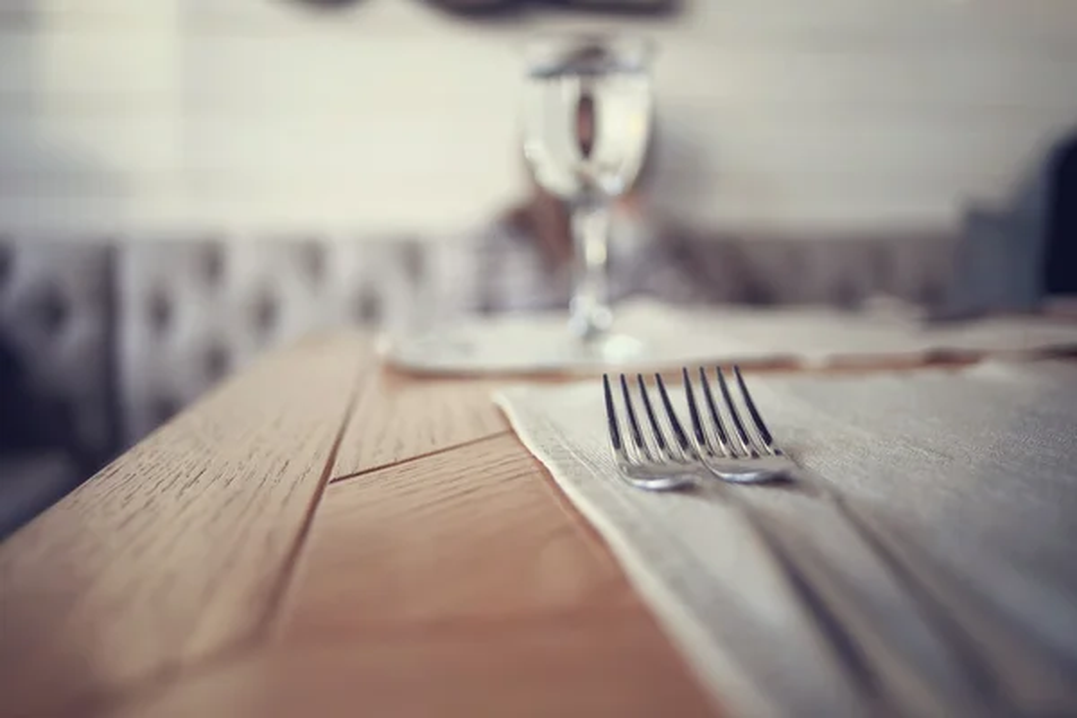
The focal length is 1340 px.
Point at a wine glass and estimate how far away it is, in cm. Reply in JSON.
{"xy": [587, 157], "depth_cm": 68.0}
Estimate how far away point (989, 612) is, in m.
0.341
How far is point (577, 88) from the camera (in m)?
0.669
